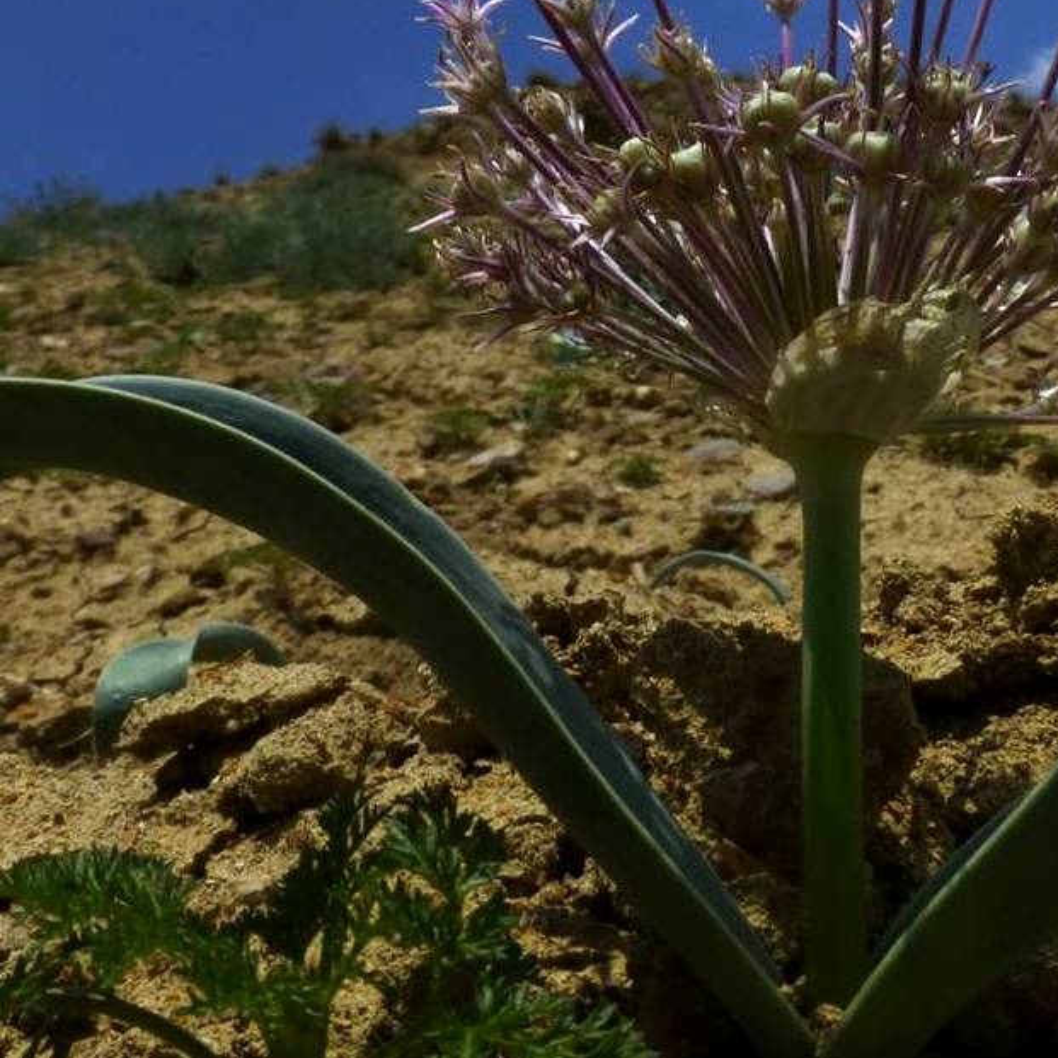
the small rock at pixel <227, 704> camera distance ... 39.8 centimeters
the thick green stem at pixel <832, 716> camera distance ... 32.0 centimeters
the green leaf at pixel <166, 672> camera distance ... 41.3 centimeters
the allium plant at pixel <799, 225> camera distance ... 33.0 centimeters
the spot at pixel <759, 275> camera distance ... 33.0 centimeters
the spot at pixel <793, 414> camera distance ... 31.7 centimeters
